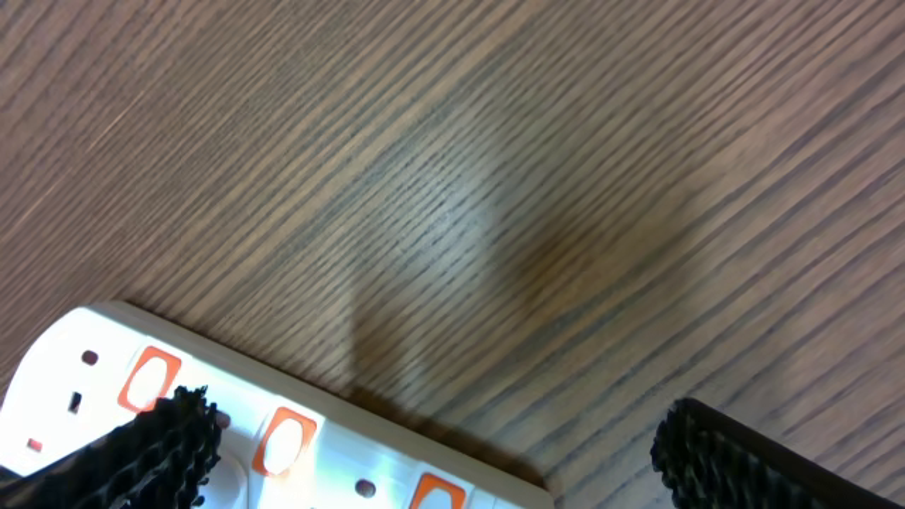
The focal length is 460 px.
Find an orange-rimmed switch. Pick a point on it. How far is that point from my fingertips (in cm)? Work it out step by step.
Where the fingertips would meet: at (447, 421), depth ≈ 9.5 cm
Orange-rimmed switch: at (156, 369), depth ≈ 16.0 cm
Ahead = object depth − fingertip depth = 16.0 − 9.5 = 6.5 cm
Right of the fingertips ≈ -10.2 cm
Down from the fingertips ≈ 0.6 cm
Straight-line distance = √(ahead² + right² + down²) = √(6.5² + (-10.2)² + 0.6²) = 12.1 cm
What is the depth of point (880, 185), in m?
0.144
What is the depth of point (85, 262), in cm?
18.8
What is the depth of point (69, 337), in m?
0.163
